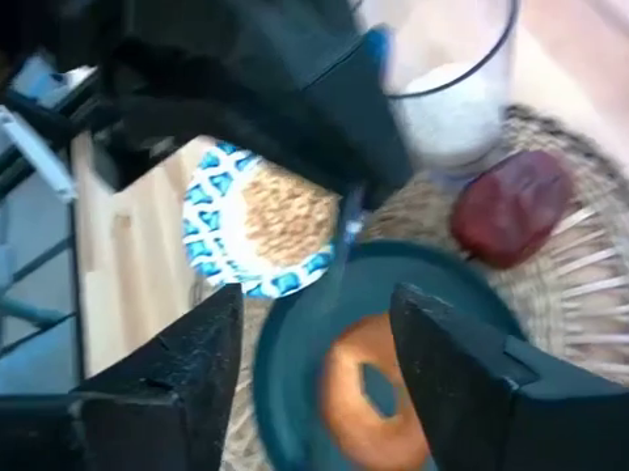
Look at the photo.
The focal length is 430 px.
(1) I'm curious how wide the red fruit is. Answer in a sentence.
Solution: My estimate is 2.1 inches.
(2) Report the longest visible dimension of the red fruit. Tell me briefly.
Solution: About 2.9 inches, I think.
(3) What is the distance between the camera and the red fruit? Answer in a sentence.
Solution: I'd say 9.8 inches.
